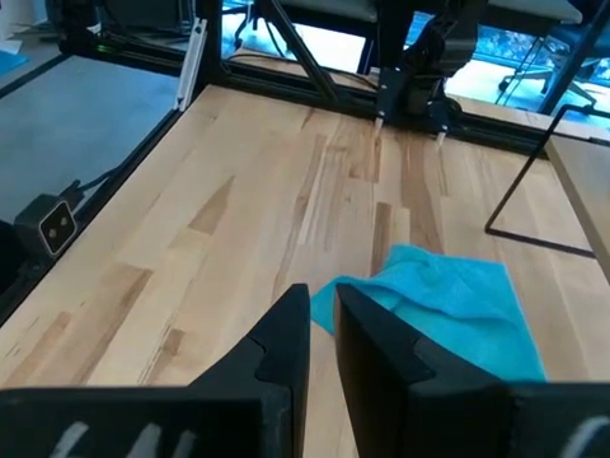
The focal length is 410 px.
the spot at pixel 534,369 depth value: 0.39 m
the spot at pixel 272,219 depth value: 0.50 m
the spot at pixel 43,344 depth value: 0.34 m
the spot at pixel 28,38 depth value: 2.79 m
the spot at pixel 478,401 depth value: 0.04 m
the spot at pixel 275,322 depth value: 0.08 m
